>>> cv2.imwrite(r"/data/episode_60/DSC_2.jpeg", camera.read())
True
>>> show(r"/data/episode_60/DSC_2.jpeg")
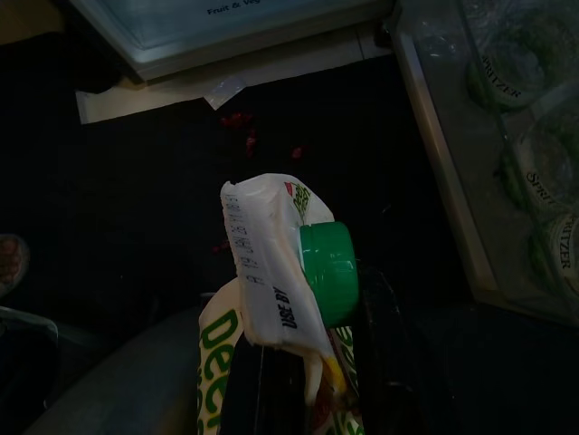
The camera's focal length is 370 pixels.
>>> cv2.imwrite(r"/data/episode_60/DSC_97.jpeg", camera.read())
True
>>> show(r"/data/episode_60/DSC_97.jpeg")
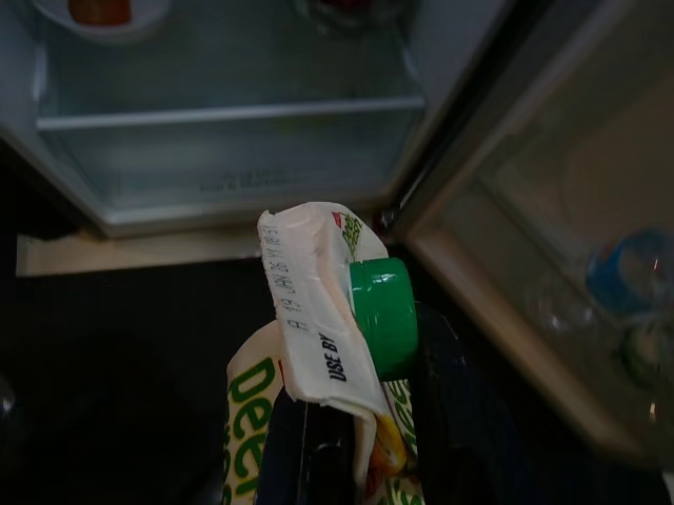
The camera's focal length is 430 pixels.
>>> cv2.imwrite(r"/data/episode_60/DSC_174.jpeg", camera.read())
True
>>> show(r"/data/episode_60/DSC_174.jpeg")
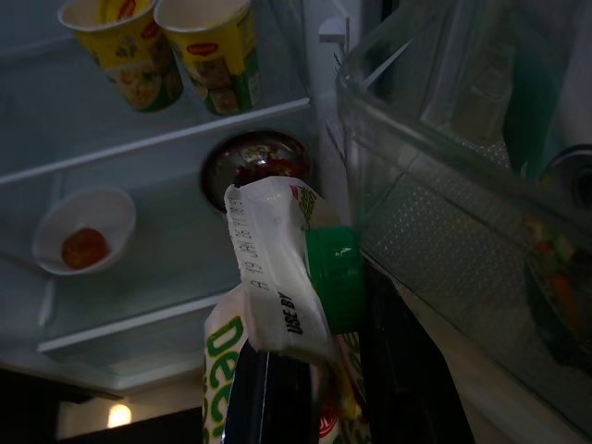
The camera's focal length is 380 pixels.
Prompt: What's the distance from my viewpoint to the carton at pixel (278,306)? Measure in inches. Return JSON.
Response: {"estimate_in": 2.8}

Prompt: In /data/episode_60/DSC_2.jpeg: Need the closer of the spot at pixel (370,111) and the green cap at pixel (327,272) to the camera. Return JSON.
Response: {"estimate": "green cap at pixel (327,272)"}

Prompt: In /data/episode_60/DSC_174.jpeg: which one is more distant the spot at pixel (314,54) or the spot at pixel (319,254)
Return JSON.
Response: {"estimate": "spot at pixel (314,54)"}

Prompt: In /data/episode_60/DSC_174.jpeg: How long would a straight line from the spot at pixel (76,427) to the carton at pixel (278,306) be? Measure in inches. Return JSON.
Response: {"estimate_in": 35.6}

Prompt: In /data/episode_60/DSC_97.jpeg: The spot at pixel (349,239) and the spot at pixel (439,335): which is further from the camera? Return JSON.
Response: {"estimate": "spot at pixel (349,239)"}

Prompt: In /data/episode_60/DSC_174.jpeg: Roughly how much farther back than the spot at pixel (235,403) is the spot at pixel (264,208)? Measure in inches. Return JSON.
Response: {"estimate_in": 1.1}

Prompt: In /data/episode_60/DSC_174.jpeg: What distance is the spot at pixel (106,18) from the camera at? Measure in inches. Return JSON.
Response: {"estimate_in": 14.9}

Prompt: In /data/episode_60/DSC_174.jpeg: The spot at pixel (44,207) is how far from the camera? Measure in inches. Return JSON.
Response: {"estimate_in": 22.9}

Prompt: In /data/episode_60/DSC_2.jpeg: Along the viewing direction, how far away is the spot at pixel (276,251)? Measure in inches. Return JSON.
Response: {"estimate_in": 3.0}

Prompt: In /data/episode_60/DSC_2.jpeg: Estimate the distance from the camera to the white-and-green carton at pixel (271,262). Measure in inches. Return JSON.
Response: {"estimate_in": 2.9}

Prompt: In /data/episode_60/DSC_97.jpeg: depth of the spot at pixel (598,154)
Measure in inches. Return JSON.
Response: {"estimate_in": 14.2}

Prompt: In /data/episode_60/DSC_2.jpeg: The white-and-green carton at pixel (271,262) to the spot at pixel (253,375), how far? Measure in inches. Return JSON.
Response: {"estimate_in": 0.8}

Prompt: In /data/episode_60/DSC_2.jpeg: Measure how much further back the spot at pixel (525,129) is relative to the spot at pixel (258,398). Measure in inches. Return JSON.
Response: {"estimate_in": 7.8}

